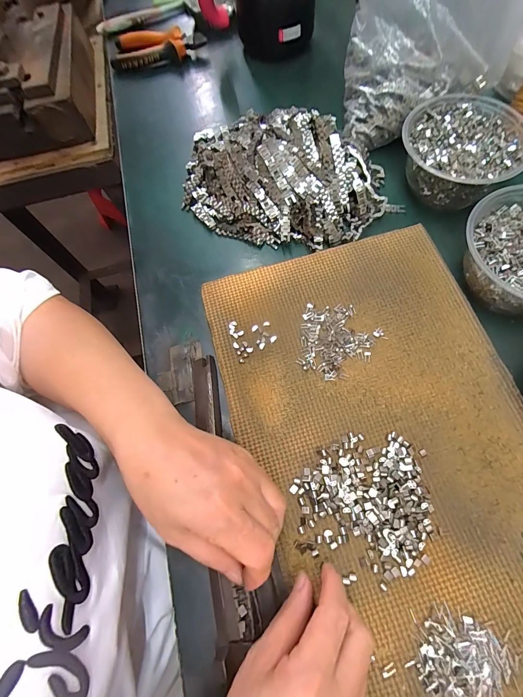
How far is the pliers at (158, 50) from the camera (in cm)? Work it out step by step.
Edge pixels: (114, 54), (206, 42)
Real size parallel to the image plane ≈ 14.7 cm
Size in the image = √((206 − 114)² + (54 − 42)²) = 93 px
Focal length ≈ 320 px
Depth = focal length × real size / size in the image = 320 × 14.7 / 93 = 50.6 cm
